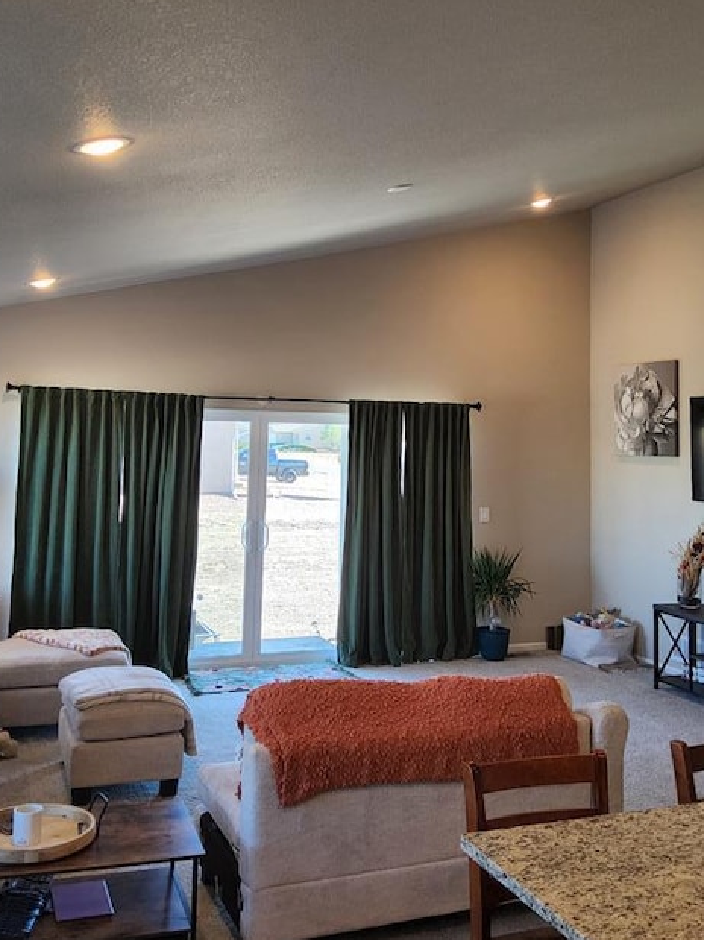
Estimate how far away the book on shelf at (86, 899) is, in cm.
296.7
